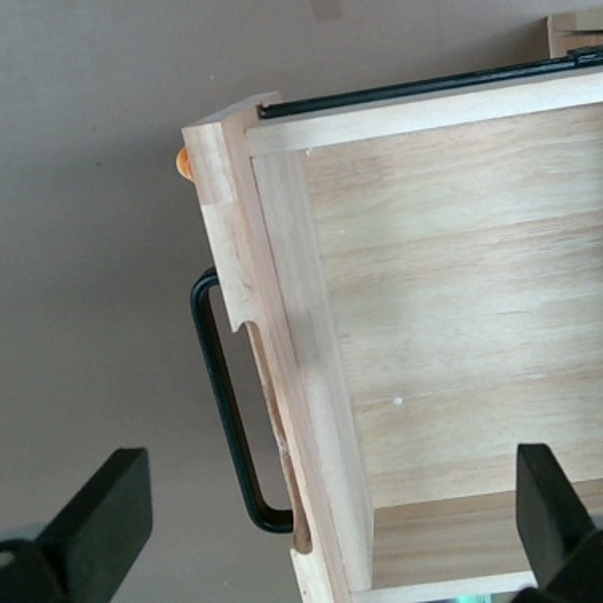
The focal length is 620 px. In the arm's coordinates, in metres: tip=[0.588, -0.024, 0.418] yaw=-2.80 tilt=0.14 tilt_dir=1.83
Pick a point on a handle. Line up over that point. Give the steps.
Handle: pixel (276, 522)
Spot straight below the gripper: (356, 210)
Error right in the image ~ -0.049 m
Error up in the image ~ -0.173 m
Image right, in the arm's axes = (cos(yaw), sin(yaw)) = (cos(-2.80), sin(-2.80)) = (-0.942, -0.335)
Image up, in the arm's axes = (-sin(yaw), cos(yaw)) = (0.335, -0.942)
Move = error right * image right + error up * image up = -0.049 * (-0.942, -0.335) + (-0.173) * (0.335, -0.942) = (-0.012, 0.179) m
New position = tip + move = (0.588, -0.024) + (-0.012, 0.179) = (0.576, 0.155) m
Distance to move = sqrt((-0.012)**2 + 0.179**2) = 0.179 m
Lined up to begin with (within 0.02 m)? 0.179 >= 0.02, so no
